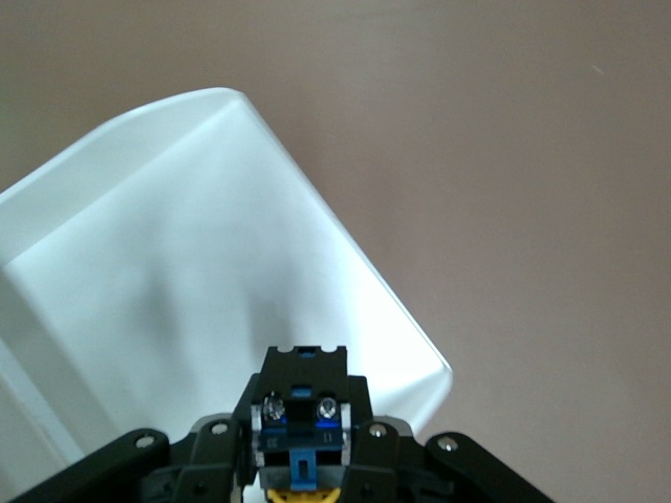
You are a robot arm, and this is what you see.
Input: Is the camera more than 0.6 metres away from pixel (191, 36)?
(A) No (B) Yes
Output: (A)
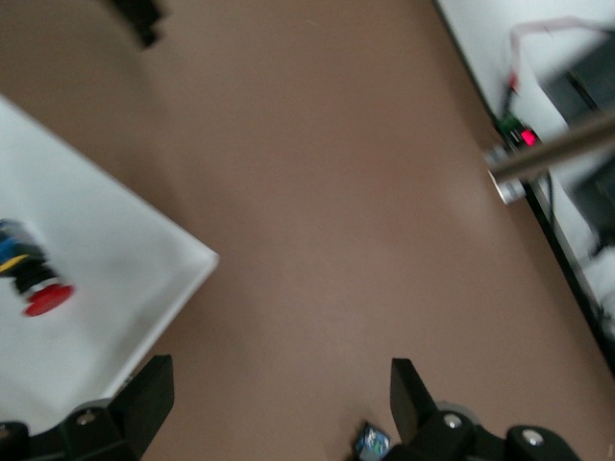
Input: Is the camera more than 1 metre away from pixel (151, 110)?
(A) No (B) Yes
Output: (A)
